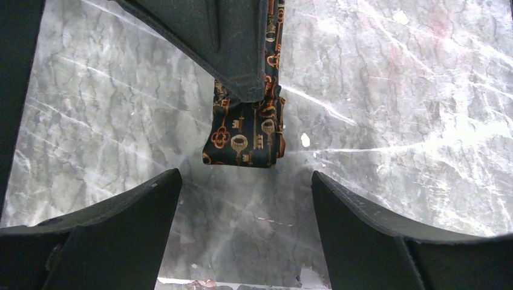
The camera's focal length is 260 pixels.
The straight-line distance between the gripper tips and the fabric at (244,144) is 2.5 cm.
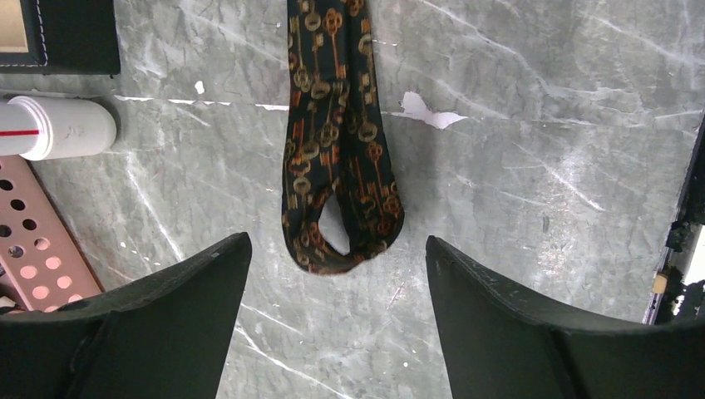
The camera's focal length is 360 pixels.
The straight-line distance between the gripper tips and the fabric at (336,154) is 4.6 cm.
